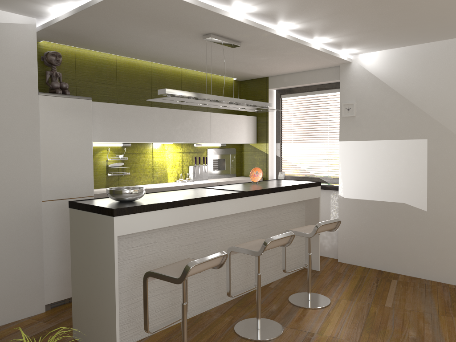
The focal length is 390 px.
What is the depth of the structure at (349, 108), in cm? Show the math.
Endpoints: (348, 102), (348, 116)
True size ≈ 18.7 cm
Apparent size = 116 − 102 = 14 px
Distance = focal length × true size / apparent size = 390 × 18.7 / 14 = 520.9 cm
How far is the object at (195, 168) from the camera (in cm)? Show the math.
Endpoints: (194, 157), (195, 180)
True size ≈ 33.8 cm
Apparent size = √((195 − 194)² + (180 − 157)²) = 23 px
Distance = focal length × true size / apparent size = 390 × 33.8 / 23 = 573.1 cm
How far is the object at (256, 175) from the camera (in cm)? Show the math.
Endpoints: (256, 167), (256, 182)
True size ≈ 18.0 cm
Apparent size = 182 − 167 = 15 px
Distance = focal length × true size / apparent size = 390 × 18.0 / 15 = 468.0 cm
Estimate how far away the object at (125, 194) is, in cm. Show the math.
Endpoints: (106, 194), (145, 192)
True size ≈ 31.6 cm
Apparent size = √((145 − 106)² + (194 − 192)²) = 39 px
Distance = focal length × true size / apparent size = 390 × 31.6 / 39 = 316.0 cm
